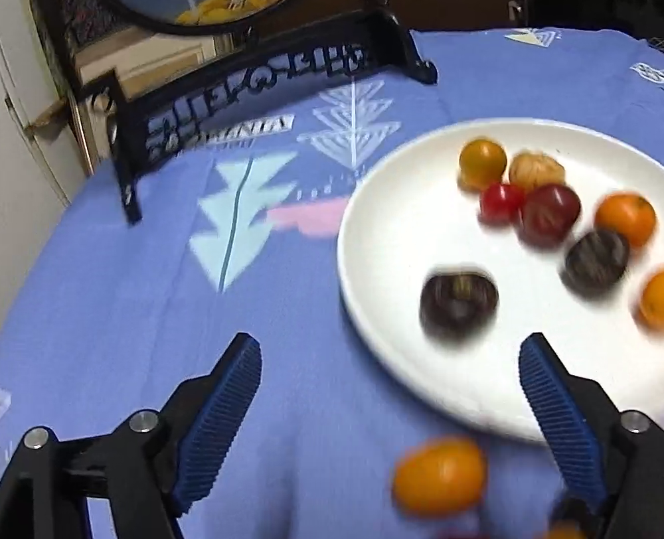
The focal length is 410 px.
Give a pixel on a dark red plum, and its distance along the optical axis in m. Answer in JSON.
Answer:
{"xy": [551, 214], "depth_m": 0.215}

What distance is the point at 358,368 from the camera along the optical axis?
219 mm

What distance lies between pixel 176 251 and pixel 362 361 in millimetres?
189

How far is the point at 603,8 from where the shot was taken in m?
0.799

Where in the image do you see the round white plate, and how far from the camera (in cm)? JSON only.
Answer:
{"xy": [368, 263], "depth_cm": 23.6}

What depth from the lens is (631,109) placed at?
0.328 meters

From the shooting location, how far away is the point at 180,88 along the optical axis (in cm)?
38.6

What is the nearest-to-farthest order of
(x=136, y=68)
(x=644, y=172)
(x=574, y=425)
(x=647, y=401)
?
(x=574, y=425), (x=647, y=401), (x=644, y=172), (x=136, y=68)

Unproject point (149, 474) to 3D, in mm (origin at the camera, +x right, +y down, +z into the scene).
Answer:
(-35, 39, 65)

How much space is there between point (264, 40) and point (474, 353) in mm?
385

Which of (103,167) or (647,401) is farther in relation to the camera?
(103,167)

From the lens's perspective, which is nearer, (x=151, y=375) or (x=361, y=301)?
(x=361, y=301)

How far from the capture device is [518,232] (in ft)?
0.823

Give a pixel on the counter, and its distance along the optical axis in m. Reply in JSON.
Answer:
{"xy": [129, 316], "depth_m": 0.283}

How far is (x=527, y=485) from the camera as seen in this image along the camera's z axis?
0.156 metres

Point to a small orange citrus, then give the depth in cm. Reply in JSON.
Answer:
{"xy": [481, 160], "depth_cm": 26.5}

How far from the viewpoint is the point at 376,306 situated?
0.703 feet

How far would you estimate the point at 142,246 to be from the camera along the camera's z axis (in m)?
0.340

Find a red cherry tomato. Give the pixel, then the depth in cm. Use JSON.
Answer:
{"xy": [501, 202], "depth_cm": 24.3}

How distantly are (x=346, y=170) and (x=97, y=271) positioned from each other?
0.801 ft

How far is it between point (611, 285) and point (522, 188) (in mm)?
91

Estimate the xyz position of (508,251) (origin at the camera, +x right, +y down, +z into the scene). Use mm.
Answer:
(112, -10, 243)

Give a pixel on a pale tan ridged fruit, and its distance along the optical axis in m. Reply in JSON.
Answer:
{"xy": [538, 170], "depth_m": 0.240}
